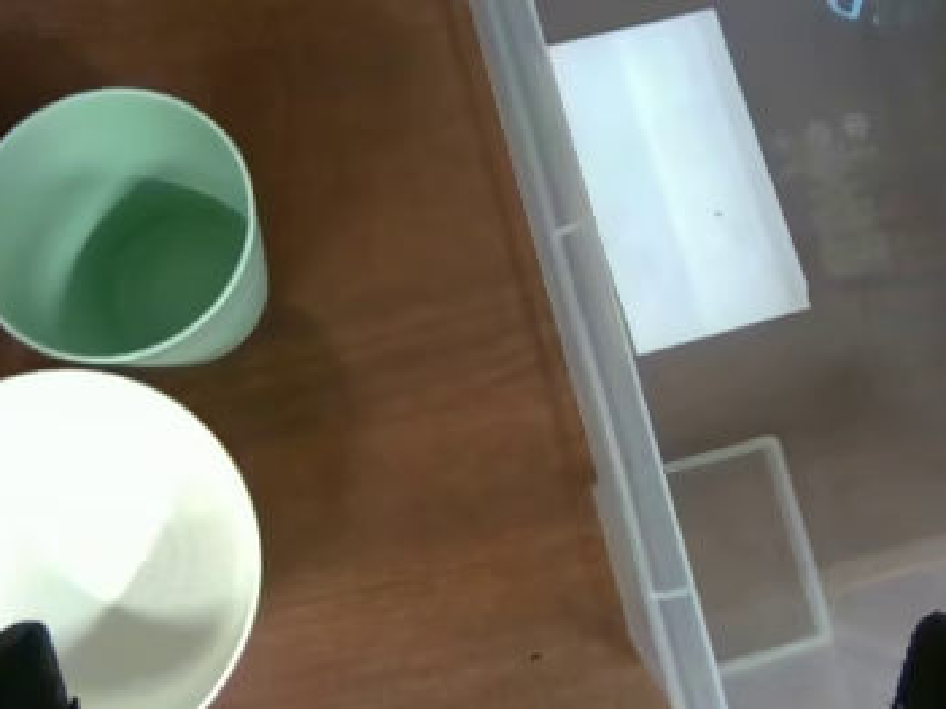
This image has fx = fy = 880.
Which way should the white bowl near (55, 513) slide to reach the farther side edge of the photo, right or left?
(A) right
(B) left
(A)
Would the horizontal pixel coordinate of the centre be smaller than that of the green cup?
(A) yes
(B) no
(B)
